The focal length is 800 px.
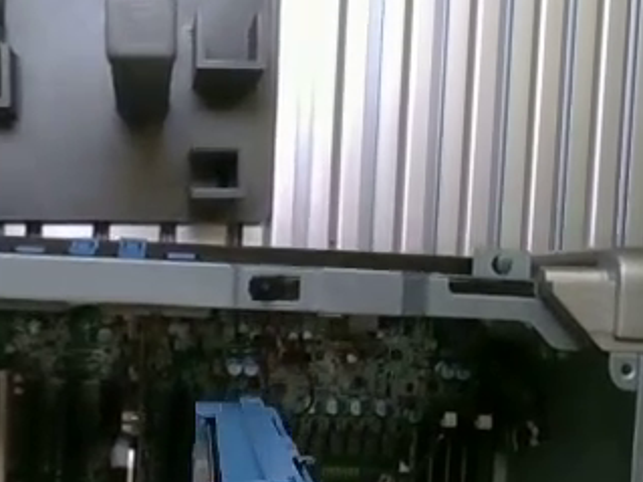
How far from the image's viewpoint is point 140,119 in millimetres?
462

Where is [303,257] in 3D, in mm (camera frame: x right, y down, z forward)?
(-11, 10, 460)

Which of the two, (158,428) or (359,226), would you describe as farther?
(359,226)

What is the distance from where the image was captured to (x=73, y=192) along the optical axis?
17.75 inches

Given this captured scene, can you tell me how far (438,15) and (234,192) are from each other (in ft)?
0.57

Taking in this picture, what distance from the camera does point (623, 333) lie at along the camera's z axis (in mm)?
336

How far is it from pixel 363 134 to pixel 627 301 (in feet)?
0.67

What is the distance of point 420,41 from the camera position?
0.51m

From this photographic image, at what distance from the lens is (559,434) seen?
16.19 inches

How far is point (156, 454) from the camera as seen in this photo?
431 mm

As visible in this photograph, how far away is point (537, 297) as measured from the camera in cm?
34.5

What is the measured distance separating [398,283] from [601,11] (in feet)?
0.98

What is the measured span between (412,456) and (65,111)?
28.3 centimetres

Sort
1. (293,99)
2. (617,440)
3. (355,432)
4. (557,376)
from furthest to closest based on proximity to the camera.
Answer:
(293,99) → (355,432) → (557,376) → (617,440)

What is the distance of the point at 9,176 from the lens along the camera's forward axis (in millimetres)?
443

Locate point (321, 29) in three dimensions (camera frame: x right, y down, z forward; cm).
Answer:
(-0.2, -12.4, 49.4)

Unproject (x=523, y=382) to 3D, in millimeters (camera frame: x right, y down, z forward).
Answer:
(109, 78, 449)

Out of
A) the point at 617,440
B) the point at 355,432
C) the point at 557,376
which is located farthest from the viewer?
the point at 355,432

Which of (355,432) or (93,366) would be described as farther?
(355,432)

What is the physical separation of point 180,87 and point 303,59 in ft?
0.25

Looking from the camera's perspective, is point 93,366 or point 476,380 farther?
point 476,380

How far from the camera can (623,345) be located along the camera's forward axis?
0.34 meters

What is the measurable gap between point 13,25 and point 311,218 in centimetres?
20.4
